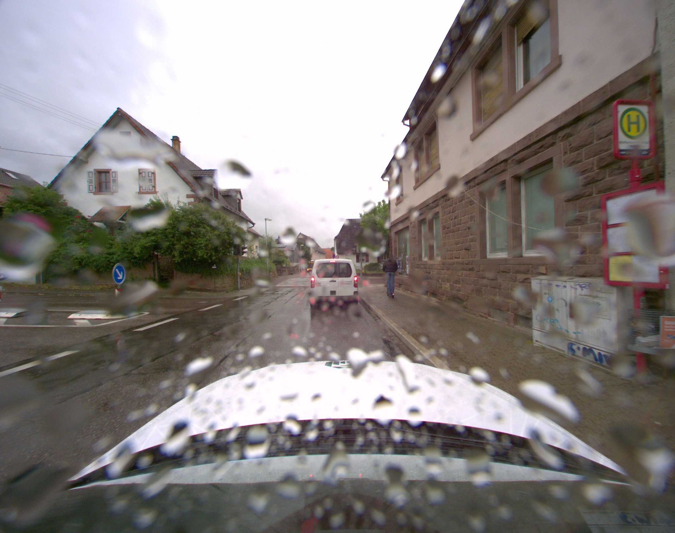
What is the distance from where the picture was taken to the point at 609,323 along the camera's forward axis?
3.03 m

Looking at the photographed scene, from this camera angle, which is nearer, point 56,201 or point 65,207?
point 56,201

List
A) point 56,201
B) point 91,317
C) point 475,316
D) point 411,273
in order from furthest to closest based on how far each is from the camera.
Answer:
point 56,201
point 411,273
point 91,317
point 475,316

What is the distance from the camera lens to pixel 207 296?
13833mm

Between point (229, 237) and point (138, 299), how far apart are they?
23.0 ft

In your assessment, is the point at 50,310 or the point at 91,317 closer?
the point at 91,317

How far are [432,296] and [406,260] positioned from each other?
3.60 meters

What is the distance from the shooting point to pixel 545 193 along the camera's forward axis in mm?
4607

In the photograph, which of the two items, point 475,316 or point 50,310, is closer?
point 475,316

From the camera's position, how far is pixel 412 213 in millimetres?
10850

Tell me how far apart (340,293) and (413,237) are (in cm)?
438

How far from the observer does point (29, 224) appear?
13806 mm

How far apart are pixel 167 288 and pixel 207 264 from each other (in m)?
2.52

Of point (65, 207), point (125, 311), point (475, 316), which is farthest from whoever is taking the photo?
point (65, 207)

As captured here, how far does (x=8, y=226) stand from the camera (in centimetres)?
1339

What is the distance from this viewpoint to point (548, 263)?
4273 millimetres

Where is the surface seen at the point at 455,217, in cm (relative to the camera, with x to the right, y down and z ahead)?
(331, -137, 736)

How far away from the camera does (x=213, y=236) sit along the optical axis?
45.6 feet

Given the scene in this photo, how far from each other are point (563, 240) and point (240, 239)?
599 inches

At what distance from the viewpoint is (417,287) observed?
10.5 meters

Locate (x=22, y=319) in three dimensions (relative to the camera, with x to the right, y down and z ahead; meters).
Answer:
(-9.26, 1.56, 7.32)

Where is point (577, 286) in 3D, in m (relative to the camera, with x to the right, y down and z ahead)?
(3.18, 0.29, 3.41)

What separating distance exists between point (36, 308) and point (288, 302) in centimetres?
821
